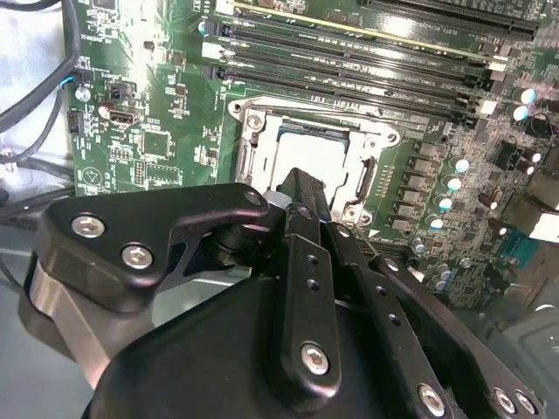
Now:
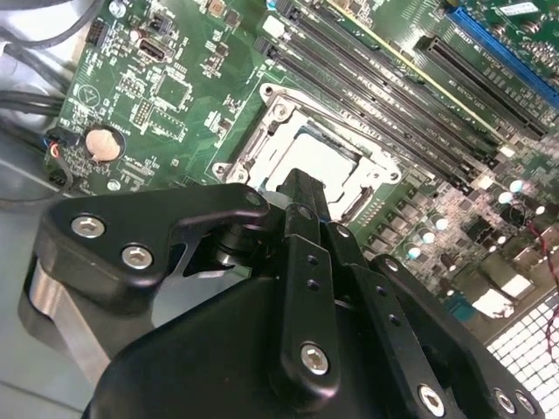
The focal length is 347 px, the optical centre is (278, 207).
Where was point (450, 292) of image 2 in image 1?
[503, 231]
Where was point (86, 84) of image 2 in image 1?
[86, 167]
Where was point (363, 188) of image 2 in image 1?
[366, 161]
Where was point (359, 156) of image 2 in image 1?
[347, 133]
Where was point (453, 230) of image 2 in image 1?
[480, 167]
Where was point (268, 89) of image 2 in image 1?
[236, 106]
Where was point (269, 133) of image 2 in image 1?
[253, 145]
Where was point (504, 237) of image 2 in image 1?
[538, 154]
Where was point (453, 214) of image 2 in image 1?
[472, 150]
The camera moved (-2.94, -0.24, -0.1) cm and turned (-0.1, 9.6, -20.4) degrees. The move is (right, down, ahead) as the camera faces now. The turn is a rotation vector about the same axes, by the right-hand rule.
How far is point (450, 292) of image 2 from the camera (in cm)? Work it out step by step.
In image 1: (503, 231)
Lens distortion: small
Corrected for the turn = (503, 231) rotated by (0.1, -9.6, 20.4) degrees = (409, 289)
Shift in x = 409 - 450 = -41 px
Pixels from centre = 409 - 278 = 131 px
Depth = (focal length * move right - pixels from centre * move ahead) / shift = (347 * (-2.94) - 131 * (-0.1)) / (-41) = (-1020.18 - (-13.1)) / (-41) = -1007.08 / (-41) = 24.6 cm
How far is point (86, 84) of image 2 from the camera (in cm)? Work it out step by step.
In image 1: (86, 167)
Lens distortion: small
Corrected for the turn = (86, 167) rotated by (0.1, -9.6, 20.4) degrees = (33, 79)
Shift in x = 33 - 86 = -53 px
Pixels from centre = 33 - 278 = -245 px
Depth = (focal length * move right - pixels from centre * move ahead) / shift = (347 * (-2.94) - (-245) * (-0.1)) / (-53) = (-1020.18 - 24.5) / (-53) = -1044.68 / (-53) = 19.7 cm
